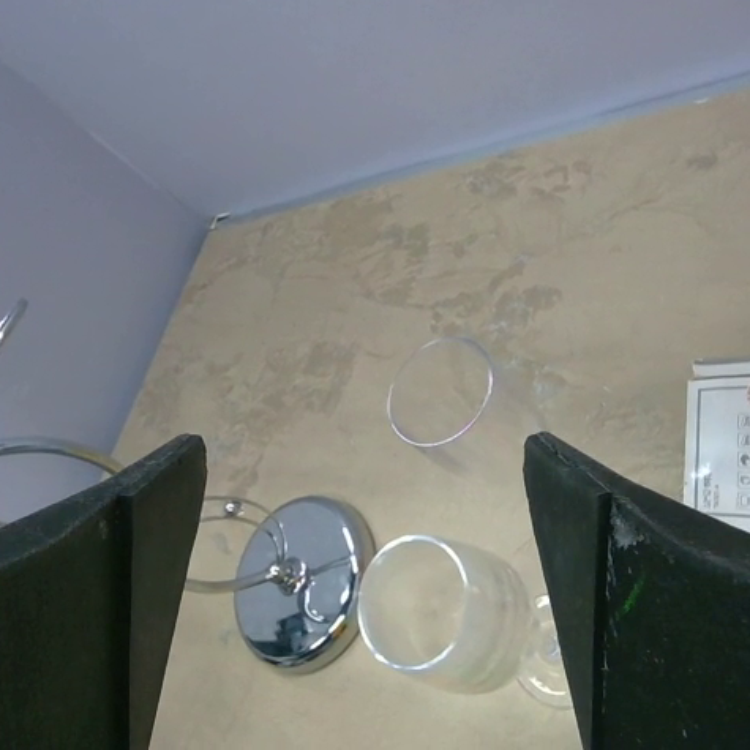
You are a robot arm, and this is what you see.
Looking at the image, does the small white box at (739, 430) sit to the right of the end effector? yes
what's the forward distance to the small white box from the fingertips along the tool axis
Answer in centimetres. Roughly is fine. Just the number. 12
